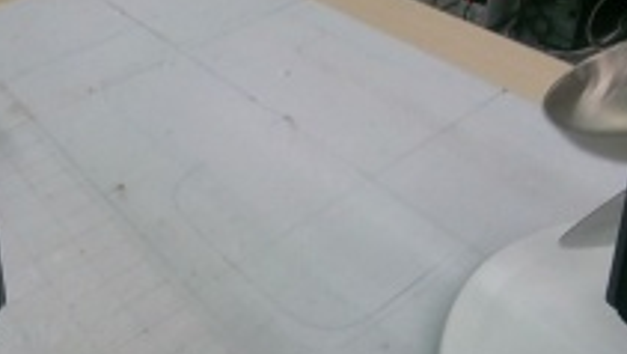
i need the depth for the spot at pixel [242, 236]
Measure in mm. 348 millimetres
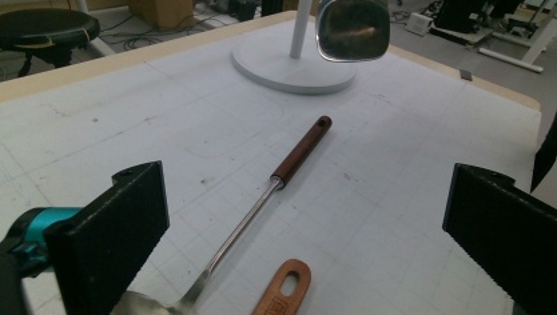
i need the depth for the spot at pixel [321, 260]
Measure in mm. 231 millimetres
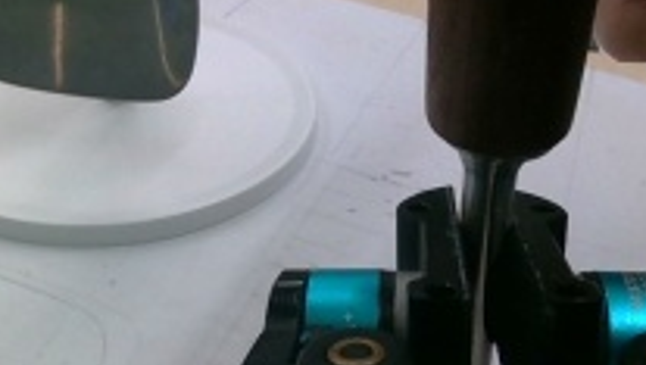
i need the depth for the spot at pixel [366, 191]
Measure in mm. 349 millimetres
